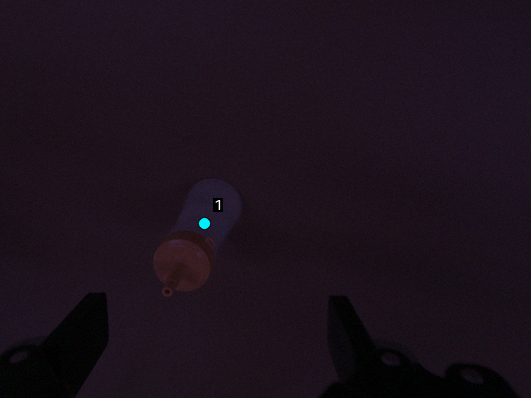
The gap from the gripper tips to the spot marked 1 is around 8 inches.
